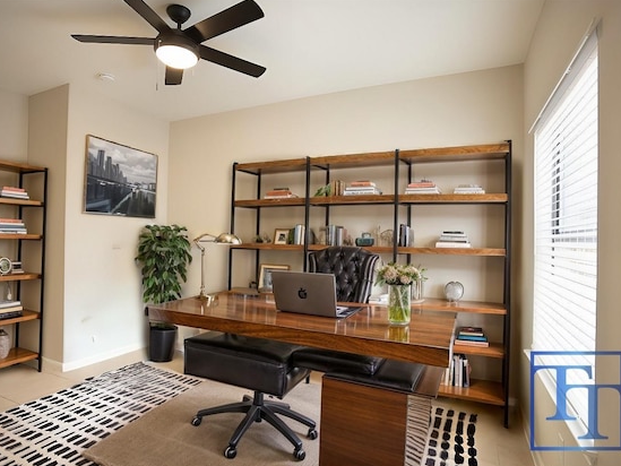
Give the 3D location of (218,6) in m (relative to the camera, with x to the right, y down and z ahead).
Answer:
(-0.57, -1.40, 2.32)

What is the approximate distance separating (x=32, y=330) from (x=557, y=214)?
448 cm

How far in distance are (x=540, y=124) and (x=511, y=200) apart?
742mm

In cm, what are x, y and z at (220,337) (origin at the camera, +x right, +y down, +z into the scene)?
(-57, 66, 234)

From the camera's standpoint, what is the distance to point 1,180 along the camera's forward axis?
11.6ft

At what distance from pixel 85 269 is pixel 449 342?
3411 mm

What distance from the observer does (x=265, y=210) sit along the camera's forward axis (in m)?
3.98

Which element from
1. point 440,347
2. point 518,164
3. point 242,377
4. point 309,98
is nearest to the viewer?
point 440,347

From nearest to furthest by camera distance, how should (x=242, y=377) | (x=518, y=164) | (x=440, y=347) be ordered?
1. (x=440, y=347)
2. (x=242, y=377)
3. (x=518, y=164)

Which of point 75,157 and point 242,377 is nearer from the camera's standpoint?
point 242,377

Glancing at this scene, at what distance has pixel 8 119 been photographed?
140 inches

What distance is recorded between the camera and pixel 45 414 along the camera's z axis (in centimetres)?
258

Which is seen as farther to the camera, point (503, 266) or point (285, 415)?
point (503, 266)

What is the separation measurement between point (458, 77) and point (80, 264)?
3.81m

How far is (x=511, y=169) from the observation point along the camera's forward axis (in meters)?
2.94

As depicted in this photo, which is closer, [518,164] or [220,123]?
[518,164]

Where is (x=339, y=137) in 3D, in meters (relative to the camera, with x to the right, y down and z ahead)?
(0.27, -0.91, 3.64)

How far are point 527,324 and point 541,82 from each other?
157cm

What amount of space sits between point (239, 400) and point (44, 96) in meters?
3.42

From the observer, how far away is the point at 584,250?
63.2 inches

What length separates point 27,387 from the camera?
3.06 meters

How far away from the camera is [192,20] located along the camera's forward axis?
98.2 inches

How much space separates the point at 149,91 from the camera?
11.9ft
